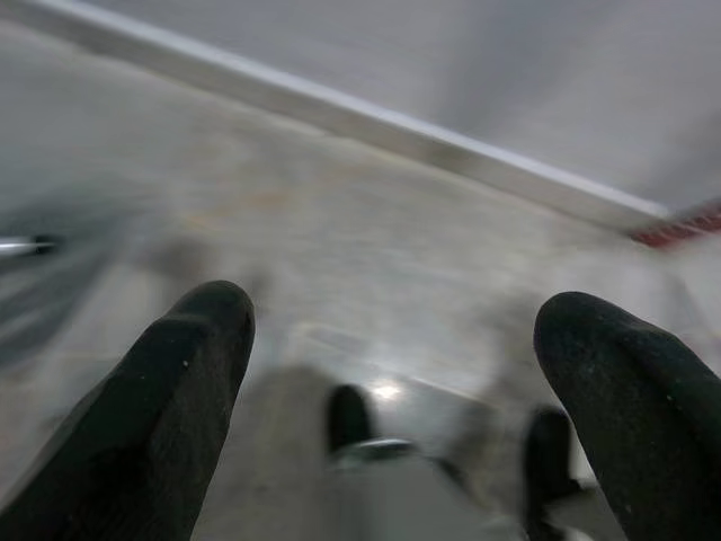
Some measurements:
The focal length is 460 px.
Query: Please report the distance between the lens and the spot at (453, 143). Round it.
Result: roughly 25 inches
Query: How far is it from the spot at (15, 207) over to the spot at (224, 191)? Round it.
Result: roughly 14 inches
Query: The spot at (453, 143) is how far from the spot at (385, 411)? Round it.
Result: roughly 16 inches
